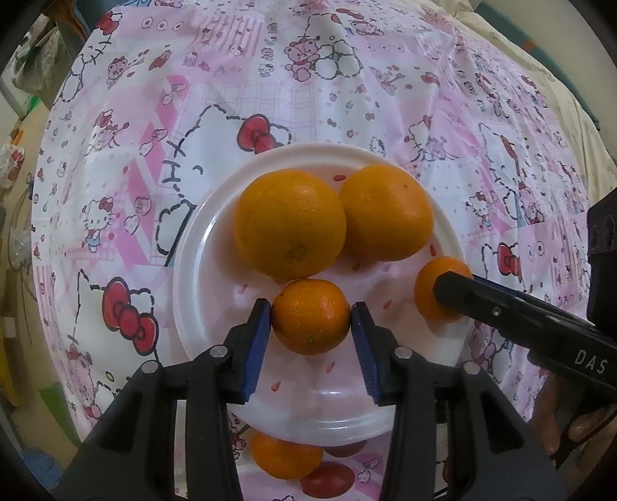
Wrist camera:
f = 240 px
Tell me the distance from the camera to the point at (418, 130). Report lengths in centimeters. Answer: The depth at the point at (418, 130) is 19.1 centimeters.
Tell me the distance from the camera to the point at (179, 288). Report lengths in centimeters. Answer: The depth at the point at (179, 288) is 11.4 centimeters.
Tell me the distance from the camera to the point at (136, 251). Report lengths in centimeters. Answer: The depth at the point at (136, 251) is 12.1 centimeters.
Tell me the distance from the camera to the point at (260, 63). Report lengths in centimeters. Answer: The depth at the point at (260, 63) is 18.5 centimeters.
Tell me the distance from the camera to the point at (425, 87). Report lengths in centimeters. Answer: The depth at the point at (425, 87) is 20.4 centimeters.
